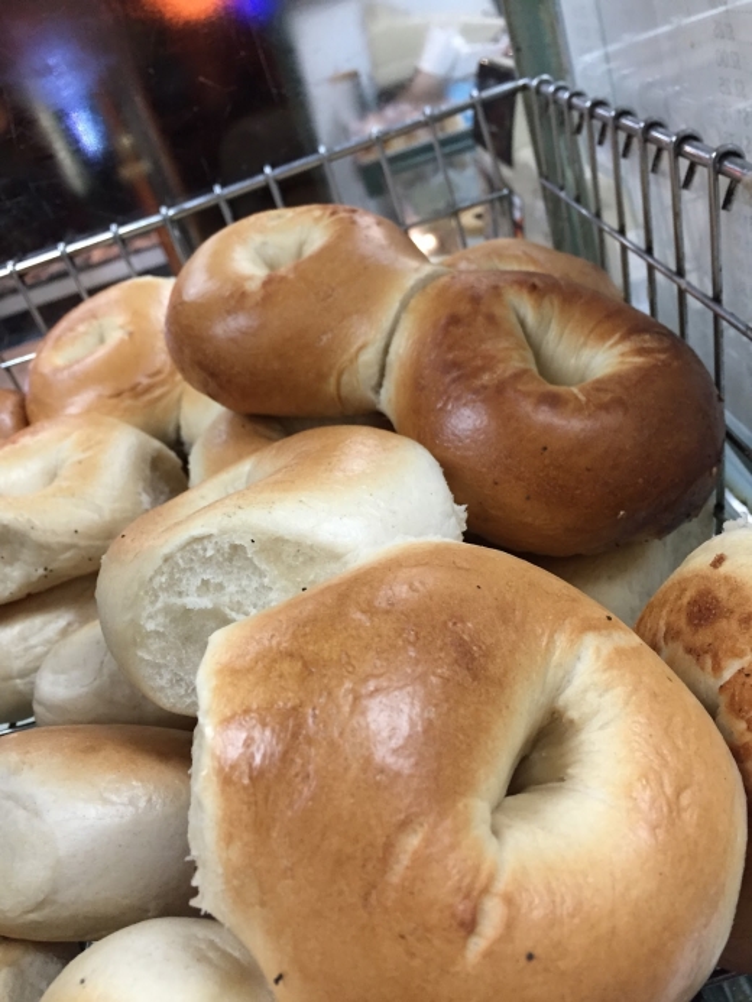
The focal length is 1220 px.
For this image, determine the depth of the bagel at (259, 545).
~0.326 metres
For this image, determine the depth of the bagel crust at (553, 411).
~0.355 metres
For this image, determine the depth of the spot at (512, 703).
~0.277 metres
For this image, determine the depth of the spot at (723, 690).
~0.298 metres
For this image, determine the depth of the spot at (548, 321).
~0.390 metres
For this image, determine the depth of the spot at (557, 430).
~0.353 metres
